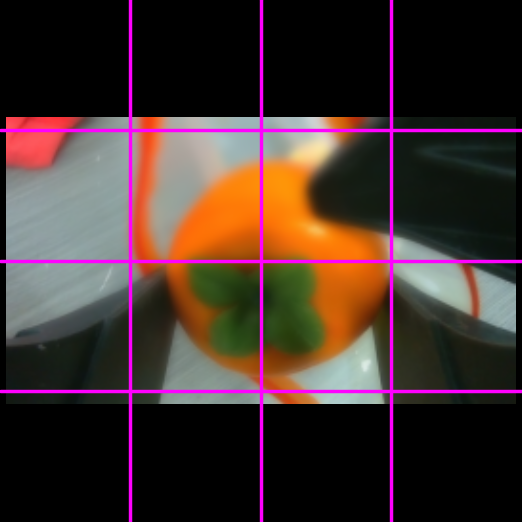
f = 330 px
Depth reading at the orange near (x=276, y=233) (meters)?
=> approximately 0.101 m
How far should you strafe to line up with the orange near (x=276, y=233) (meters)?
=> 0.002 m right
